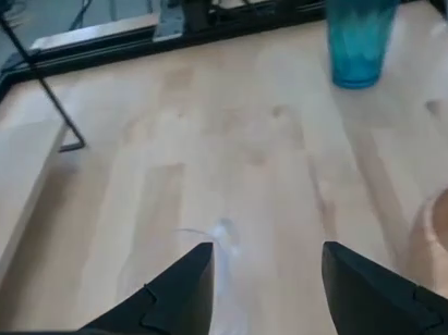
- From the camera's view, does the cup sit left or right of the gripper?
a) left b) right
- b
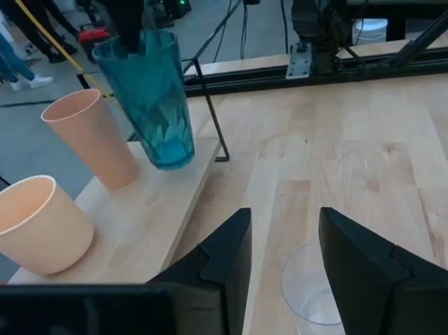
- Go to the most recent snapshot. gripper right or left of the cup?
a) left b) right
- b
